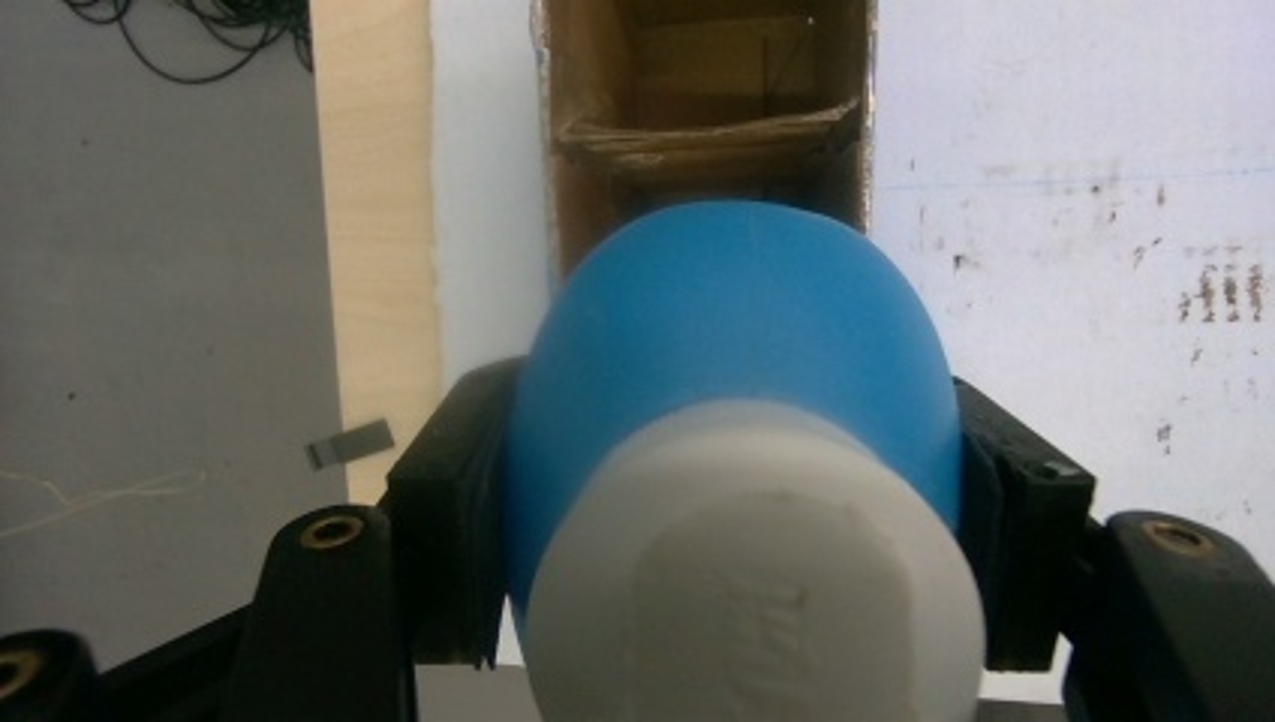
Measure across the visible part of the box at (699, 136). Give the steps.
True size ≈ 10.0 cm
Endpoints: (545, 136), (858, 136)
Size in the image = 858 - 545 = 313 px
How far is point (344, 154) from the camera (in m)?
0.41
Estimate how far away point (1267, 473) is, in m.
0.34
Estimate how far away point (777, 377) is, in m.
0.07
